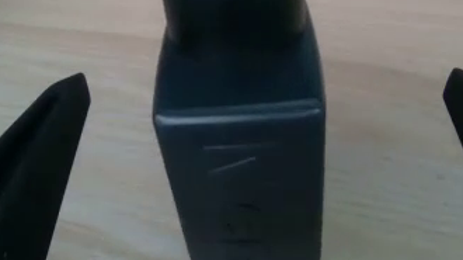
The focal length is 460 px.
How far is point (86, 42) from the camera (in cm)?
31.3
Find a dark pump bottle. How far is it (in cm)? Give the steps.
Location: (240, 99)
Edge pixels: (155, 98), (323, 91)
Apparent span = √((323 - 155)² + (98 - 91)²) = 168 px
Actual span ≈ 3.1 cm
Depth = focal length · actual span / apparent span = 460 · 3.1 / 168 = 8.5 cm
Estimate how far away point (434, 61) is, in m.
0.255
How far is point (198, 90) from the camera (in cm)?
8.5
